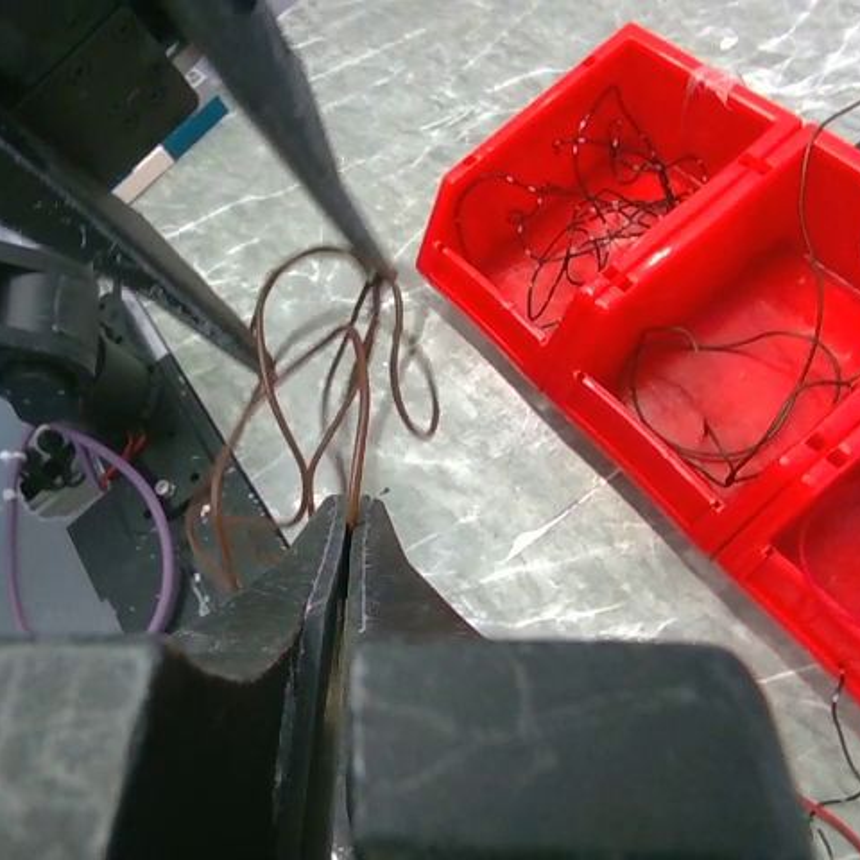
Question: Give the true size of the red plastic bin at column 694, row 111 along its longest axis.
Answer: 0.182 m

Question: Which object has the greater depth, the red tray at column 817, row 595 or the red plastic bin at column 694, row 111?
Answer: the red plastic bin

